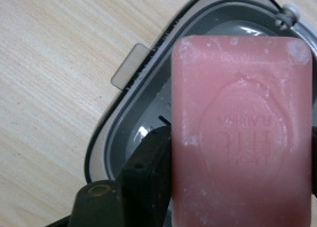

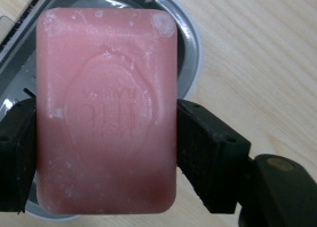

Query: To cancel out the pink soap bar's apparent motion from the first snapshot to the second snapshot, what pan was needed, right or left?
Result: Left.
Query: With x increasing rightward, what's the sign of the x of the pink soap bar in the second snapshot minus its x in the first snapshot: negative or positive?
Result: Negative.
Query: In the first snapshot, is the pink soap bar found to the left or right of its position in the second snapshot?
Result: Right.
